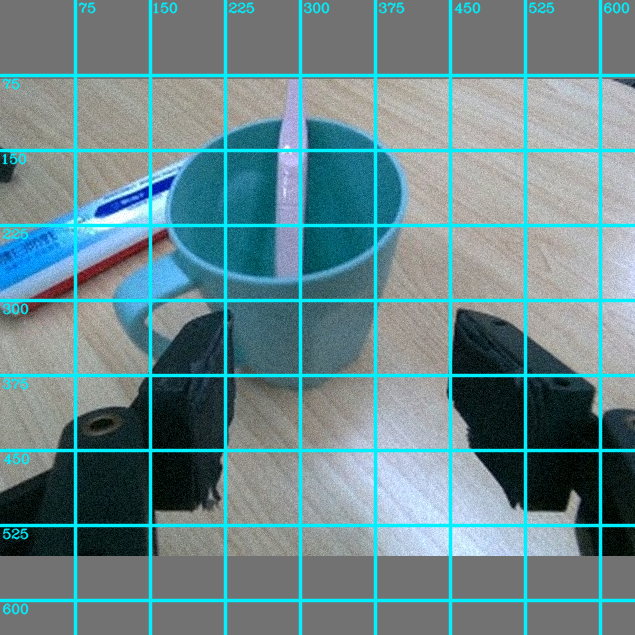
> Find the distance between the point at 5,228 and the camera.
0.292 m or so.
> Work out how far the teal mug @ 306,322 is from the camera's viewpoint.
The teal mug @ 306,322 sits about 0.156 m away.
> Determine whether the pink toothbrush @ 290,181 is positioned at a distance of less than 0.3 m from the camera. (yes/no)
Yes.
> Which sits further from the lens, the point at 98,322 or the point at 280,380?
It would be the point at 98,322.
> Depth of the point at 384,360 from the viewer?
0.230 m.
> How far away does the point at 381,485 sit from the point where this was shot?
The depth is 0.196 m.
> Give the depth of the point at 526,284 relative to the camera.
It's roughly 0.254 m from the lens.
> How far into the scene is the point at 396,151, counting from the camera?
About 0.322 m.
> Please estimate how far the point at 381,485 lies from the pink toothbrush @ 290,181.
Close to 0.139 m.
